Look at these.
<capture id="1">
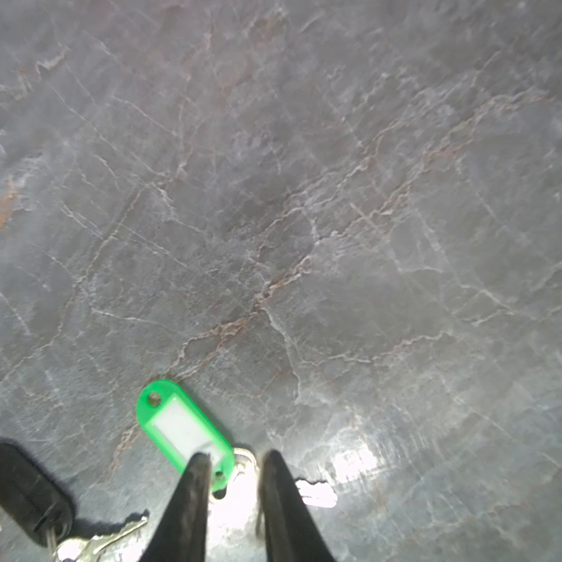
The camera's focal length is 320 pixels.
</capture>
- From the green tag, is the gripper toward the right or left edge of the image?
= right
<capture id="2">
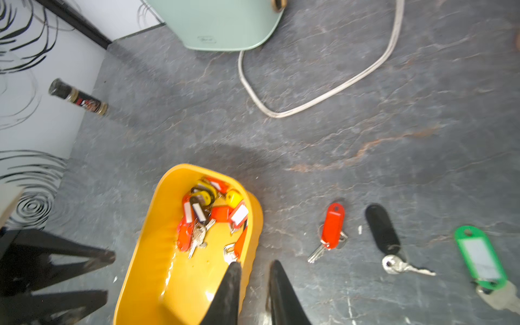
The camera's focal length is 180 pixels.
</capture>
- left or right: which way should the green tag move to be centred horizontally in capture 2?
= left
